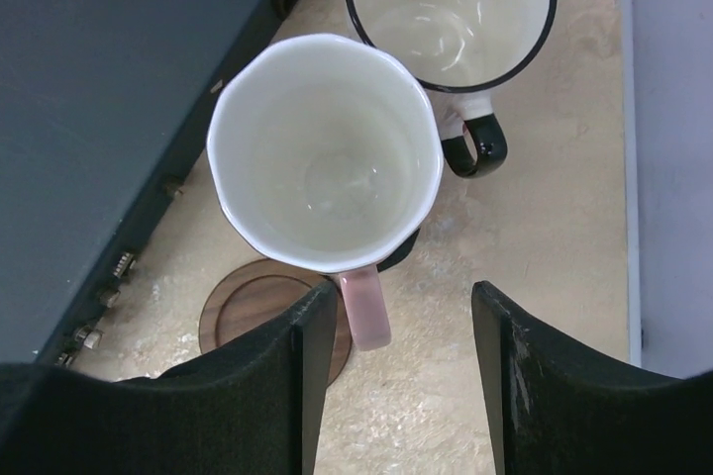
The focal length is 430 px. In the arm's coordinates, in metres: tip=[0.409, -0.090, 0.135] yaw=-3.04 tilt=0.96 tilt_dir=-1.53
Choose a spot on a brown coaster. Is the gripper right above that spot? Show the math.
Brown coaster: pixel (262, 287)
Going straight down, the gripper lands at: (388, 280)
Error right in the image ~ -0.075 m
Error up in the image ~ -0.004 m
Image right, in the arm's axes = (cos(yaw), sin(yaw)) = (cos(-3.04), sin(-3.04)) = (-0.995, -0.101)
Image up, in the arm's axes = (-sin(yaw), cos(yaw)) = (0.101, -0.995)
Move = error right * image right + error up * image up = -0.075 * (-0.995, -0.101) + (-0.004) * (0.101, -0.995) = (0.074, 0.012) m
Target = tip + move = (0.409, -0.090) + (0.074, 0.012) = (0.483, -0.078) m
Length of the move = sqrt(0.074**2 + 0.012**2) = 0.075 m
Lined up (within 0.02 m)? 0.075 >= 0.02, so no
